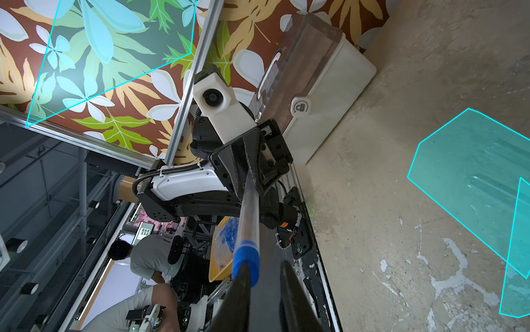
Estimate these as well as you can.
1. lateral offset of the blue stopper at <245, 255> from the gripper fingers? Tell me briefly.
Just about 10 millimeters to the left.
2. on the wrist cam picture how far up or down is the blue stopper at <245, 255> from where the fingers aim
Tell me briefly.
You need 8 millimeters up.
